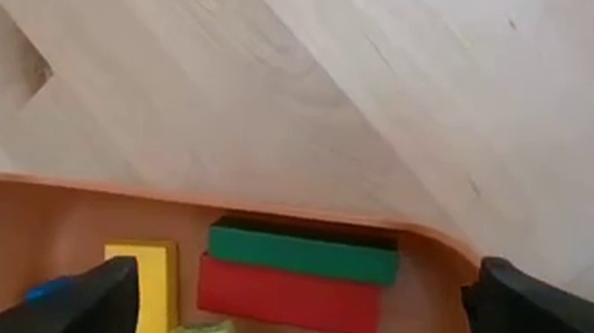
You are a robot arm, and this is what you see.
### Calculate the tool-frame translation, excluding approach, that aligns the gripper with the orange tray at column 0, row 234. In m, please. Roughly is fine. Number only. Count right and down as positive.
-0.12, 0.05

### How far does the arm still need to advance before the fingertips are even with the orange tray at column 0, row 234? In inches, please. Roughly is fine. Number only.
5

